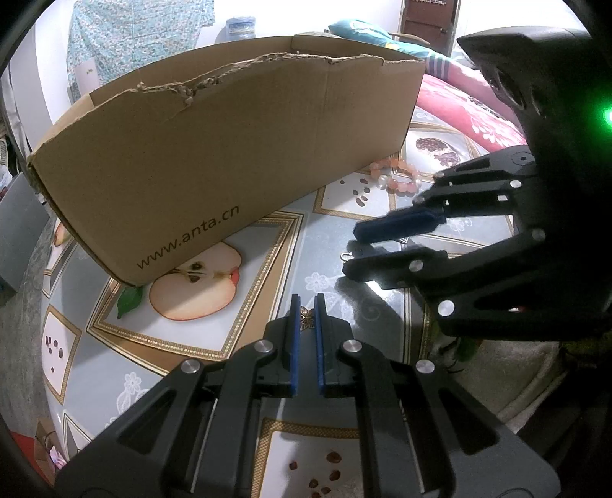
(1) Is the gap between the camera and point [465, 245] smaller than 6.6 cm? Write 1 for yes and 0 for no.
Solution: 0
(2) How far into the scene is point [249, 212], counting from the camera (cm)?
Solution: 15.6 cm.
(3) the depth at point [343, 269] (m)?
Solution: 0.137 m.
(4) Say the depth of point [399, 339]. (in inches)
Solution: 4.7 in.
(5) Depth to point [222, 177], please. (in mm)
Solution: 120 mm.
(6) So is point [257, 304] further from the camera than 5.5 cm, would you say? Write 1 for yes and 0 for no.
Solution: 1
